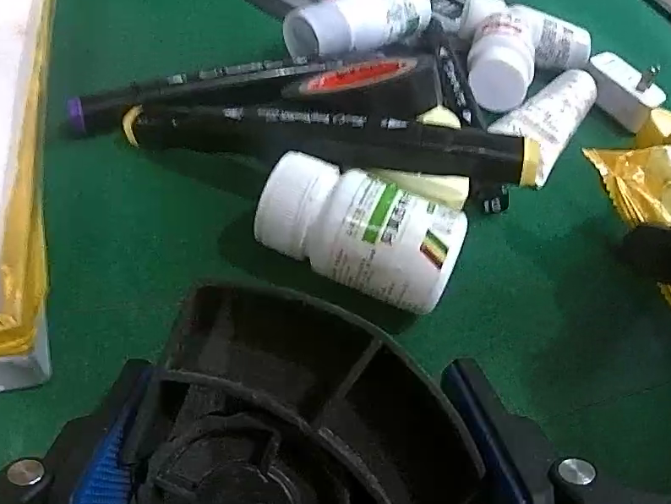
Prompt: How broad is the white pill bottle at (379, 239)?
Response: That'd be about 31 mm.

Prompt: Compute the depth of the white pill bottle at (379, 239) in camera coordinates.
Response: I'd estimate 139 mm.

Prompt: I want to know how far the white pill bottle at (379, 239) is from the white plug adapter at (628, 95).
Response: Straight line: 213 mm.

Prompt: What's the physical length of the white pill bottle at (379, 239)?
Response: Around 57 mm long.

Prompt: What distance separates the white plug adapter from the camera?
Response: About 246 mm.

